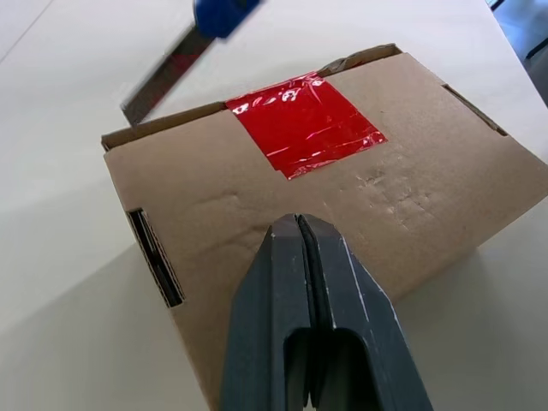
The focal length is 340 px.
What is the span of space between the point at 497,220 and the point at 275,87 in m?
0.096

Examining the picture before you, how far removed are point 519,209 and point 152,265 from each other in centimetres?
11.9

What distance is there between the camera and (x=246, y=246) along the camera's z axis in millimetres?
100

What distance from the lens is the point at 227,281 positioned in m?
0.093

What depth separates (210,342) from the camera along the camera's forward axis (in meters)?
0.084

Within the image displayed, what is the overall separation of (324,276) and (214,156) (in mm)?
69

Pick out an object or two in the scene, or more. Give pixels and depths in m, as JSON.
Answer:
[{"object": "red tape", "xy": [303, 125], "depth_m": 0.130}]

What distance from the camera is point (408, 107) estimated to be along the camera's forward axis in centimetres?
13.9

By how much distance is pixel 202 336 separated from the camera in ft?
0.278

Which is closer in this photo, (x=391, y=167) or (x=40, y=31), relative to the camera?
(x=391, y=167)

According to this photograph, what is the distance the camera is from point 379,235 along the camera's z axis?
106 millimetres

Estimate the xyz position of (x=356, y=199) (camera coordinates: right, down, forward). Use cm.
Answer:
(2.8, -0.3, 11.4)

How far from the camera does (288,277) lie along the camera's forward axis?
6.6 centimetres

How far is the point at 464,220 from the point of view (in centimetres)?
11.0

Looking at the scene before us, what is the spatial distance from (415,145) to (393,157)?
0.012 meters

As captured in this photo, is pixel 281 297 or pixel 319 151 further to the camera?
pixel 319 151

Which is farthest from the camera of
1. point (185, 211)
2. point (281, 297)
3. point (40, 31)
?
point (40, 31)

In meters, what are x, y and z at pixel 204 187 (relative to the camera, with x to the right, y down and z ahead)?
(-0.023, -0.006, 0.111)
